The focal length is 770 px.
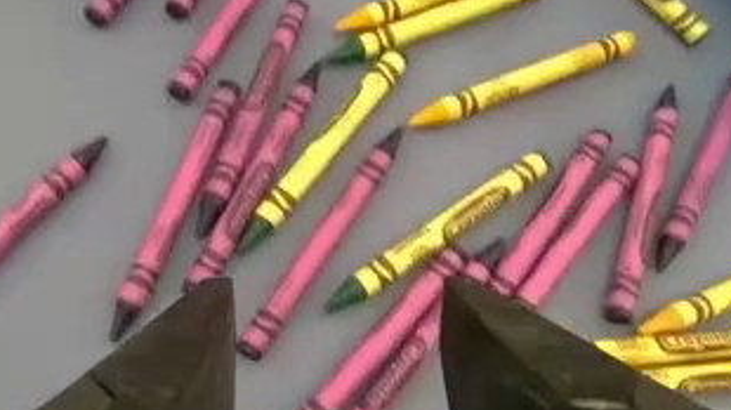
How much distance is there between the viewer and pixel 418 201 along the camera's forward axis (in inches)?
10.23

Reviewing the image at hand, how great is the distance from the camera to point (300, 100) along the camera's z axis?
10.12 inches

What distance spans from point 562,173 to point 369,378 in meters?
0.100

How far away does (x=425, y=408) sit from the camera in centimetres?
23.7

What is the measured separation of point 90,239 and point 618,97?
0.192 meters

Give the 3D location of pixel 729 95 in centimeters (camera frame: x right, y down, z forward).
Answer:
(13.0, -4.0, 29.4)

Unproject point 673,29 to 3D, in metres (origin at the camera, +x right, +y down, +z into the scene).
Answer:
(0.115, -0.067, 0.306)

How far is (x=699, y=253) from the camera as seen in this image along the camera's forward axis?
10.80 inches

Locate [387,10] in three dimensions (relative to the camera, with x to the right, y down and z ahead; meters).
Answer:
(0.007, -0.070, 0.278)

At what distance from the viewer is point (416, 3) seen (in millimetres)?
282

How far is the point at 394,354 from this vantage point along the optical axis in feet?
0.779

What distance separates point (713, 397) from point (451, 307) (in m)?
0.182

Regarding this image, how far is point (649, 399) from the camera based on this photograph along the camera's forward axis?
0.075 meters

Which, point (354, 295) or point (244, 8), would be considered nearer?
point (354, 295)

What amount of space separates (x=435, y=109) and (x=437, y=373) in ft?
0.289

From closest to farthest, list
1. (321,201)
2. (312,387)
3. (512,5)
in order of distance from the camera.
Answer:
(312,387)
(321,201)
(512,5)

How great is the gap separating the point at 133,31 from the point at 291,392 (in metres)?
0.134

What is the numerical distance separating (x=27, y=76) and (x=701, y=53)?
0.246m

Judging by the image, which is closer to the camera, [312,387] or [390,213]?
[312,387]

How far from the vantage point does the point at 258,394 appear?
22.8 centimetres

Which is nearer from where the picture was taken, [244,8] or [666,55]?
[244,8]

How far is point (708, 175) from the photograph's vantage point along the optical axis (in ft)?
0.915

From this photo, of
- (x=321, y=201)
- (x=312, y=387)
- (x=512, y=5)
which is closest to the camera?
(x=312, y=387)
